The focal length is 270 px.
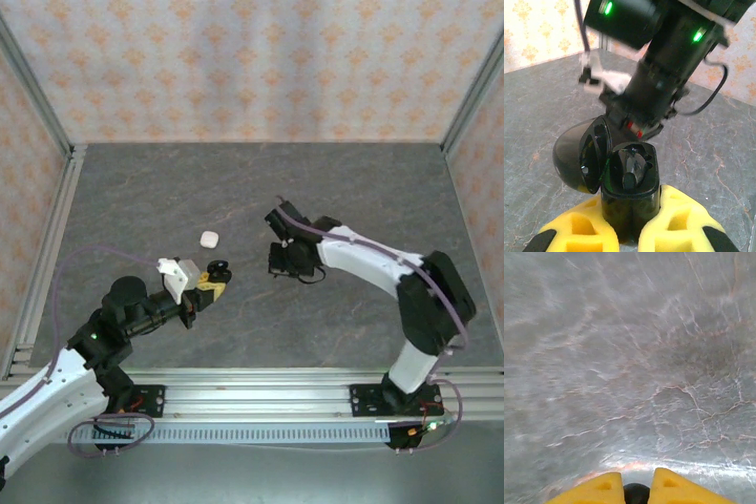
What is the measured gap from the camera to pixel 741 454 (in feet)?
0.474

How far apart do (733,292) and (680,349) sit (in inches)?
1.51

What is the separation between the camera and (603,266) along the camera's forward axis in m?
0.147

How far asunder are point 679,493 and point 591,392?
10.0 cm

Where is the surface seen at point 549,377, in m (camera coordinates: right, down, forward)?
(-0.050, 0.000, 0.170)

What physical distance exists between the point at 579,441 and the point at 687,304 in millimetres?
106

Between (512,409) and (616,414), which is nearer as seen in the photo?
(616,414)

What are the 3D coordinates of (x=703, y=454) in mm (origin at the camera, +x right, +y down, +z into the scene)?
(42, 43, 151)

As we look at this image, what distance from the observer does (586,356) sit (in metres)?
0.160

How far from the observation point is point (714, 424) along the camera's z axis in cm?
14.6

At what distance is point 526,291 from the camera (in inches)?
6.43

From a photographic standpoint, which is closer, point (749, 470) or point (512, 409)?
point (749, 470)

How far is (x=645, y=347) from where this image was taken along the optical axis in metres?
0.149

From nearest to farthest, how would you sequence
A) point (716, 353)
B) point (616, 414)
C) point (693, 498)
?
point (693, 498) < point (716, 353) < point (616, 414)

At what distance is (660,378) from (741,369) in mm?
43

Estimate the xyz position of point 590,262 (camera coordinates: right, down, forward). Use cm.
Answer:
(-2.2, -6.3, 14.9)

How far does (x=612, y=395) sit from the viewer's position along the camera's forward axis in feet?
0.524

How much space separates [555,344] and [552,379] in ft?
0.074

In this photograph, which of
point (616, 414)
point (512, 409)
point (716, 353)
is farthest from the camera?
point (512, 409)

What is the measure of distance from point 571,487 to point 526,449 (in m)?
0.040

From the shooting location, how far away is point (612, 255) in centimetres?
14.5

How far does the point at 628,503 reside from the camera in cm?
7.4

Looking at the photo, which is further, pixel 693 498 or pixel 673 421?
pixel 673 421
